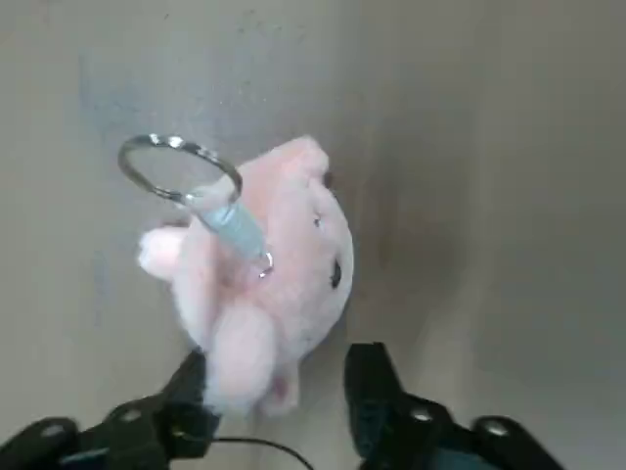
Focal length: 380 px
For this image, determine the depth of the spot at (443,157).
184 mm.
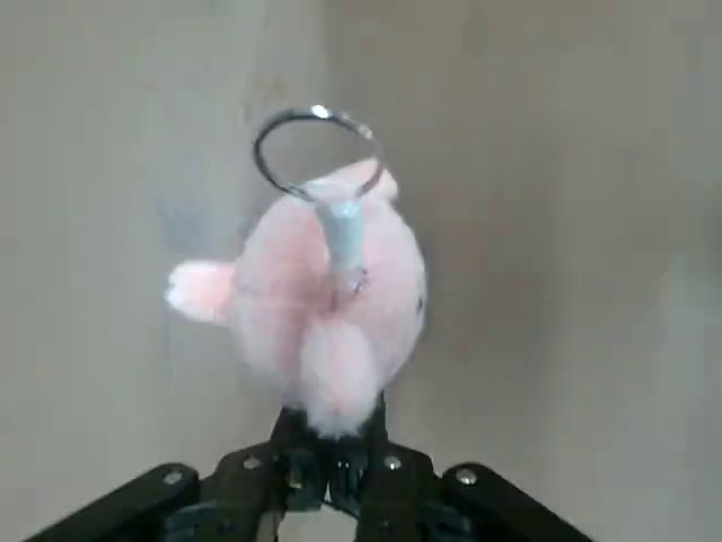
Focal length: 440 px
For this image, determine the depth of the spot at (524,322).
337 mm.
